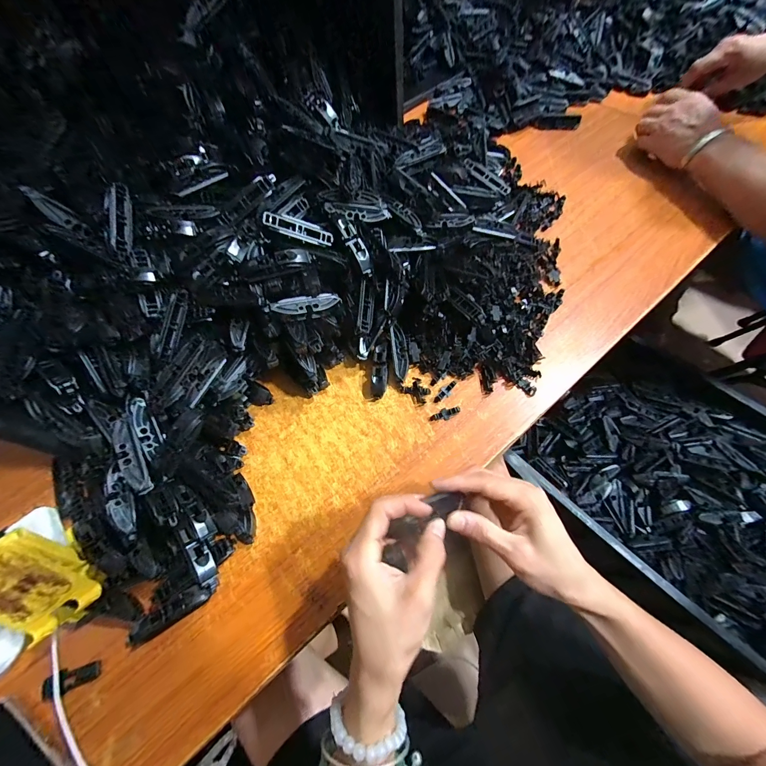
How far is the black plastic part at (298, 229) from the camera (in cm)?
36.4
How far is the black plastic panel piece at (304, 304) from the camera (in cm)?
35.3
